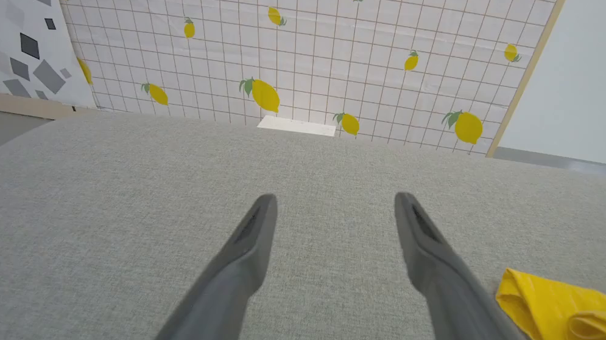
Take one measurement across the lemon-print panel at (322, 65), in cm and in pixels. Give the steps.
True size: about 123.8 cm
Endpoints: (88, 65), (533, 65)
Apparent size = 533 - 88 = 445 px
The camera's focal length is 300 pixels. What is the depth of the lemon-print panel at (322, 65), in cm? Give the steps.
Distance = focal length * true size / apparent size = 300 * 123.8 / 445 = 83.5 cm
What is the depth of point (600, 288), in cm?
20.6
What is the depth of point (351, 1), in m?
0.69
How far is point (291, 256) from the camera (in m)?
0.21
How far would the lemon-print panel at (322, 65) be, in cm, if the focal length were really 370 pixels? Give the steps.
Distance = focal length * true size / apparent size = 370 * 123.8 / 445 = 102.9 cm
